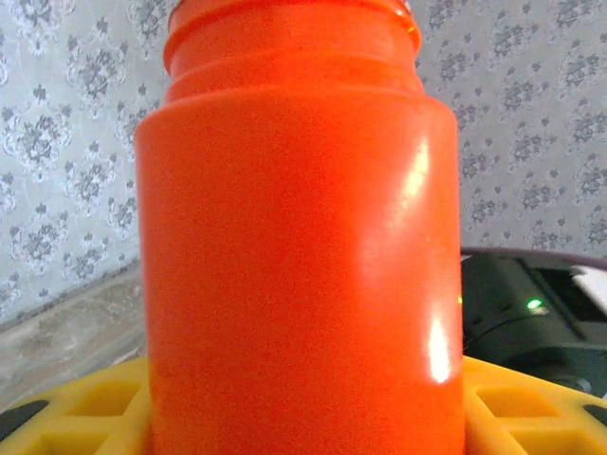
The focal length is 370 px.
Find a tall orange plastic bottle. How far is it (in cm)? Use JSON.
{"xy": [298, 160], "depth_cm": 4.6}
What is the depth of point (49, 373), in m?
0.408
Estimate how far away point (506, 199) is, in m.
0.662
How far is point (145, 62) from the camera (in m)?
0.423
